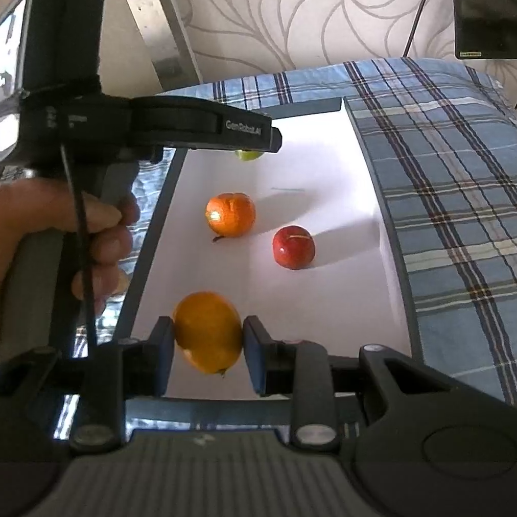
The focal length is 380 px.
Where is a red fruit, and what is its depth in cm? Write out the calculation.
Position in the image: (295, 249)
Edges: (293, 225), (293, 269)
Apparent span = 269 − 225 = 44 px
Actual span ≈ 3.0 cm
Distance = focal length × actual span ÷ apparent span = 380 × 3.0 ÷ 44 = 25.9 cm
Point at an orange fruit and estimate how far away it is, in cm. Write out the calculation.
Position in the image: (206, 321)
Edges: (203, 292), (213, 373)
Apparent span = √((213 − 203)² + (373 − 292)²) = 82 px
Actual span ≈ 2.9 cm
Distance = focal length × actual span ÷ apparent span = 380 × 2.9 ÷ 82 = 13.4 cm
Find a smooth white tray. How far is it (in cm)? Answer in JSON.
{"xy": [343, 302], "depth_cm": 23.6}
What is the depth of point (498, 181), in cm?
26.5
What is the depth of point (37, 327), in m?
0.156
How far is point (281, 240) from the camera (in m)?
0.255
